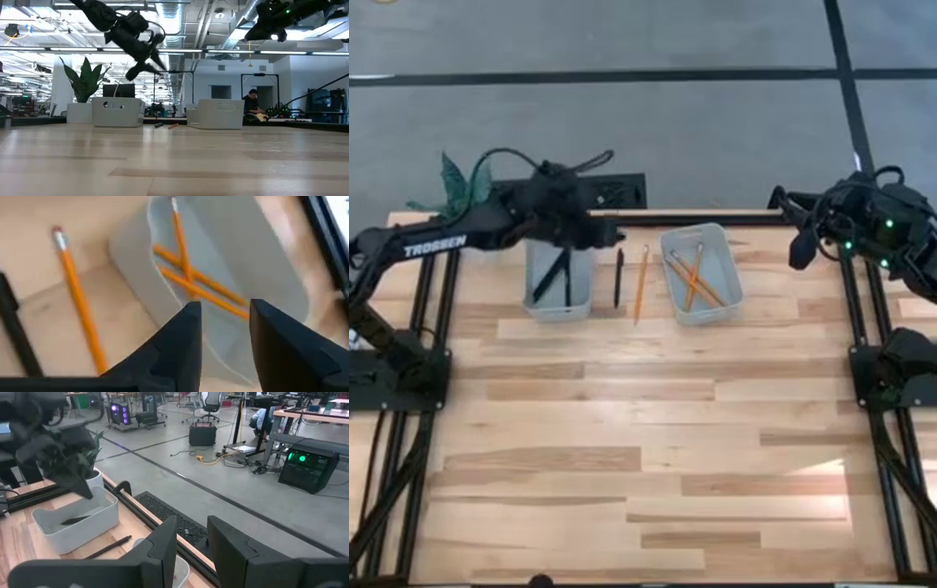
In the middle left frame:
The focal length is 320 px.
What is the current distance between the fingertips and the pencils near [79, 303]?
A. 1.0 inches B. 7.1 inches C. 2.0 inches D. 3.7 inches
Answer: B. 7.1 inches
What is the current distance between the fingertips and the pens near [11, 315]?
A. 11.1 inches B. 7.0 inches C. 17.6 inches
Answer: B. 7.0 inches
